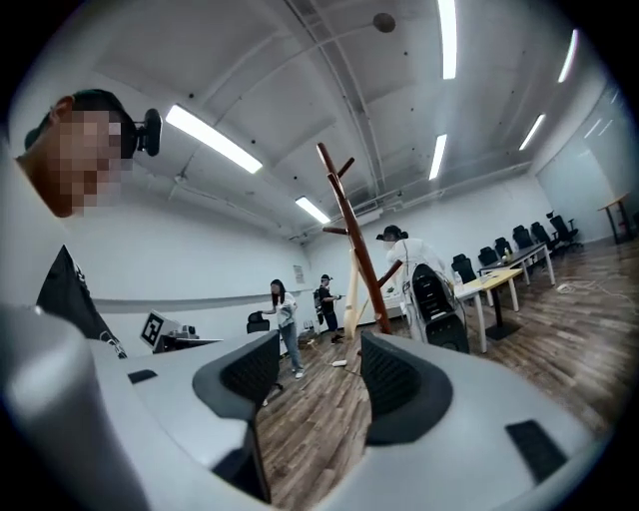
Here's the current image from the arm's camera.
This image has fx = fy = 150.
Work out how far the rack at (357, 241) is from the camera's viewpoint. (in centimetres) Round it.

The camera is 41 cm from the rack at (357, 241).

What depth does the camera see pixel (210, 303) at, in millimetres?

2007 mm from the camera.

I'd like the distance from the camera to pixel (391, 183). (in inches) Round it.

It's roughly 141 in from the lens.

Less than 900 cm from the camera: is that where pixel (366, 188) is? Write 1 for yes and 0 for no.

1

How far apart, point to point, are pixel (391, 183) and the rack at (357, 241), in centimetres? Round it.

Around 414 cm, point to point.

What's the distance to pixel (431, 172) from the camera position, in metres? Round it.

2.31 m from the camera.

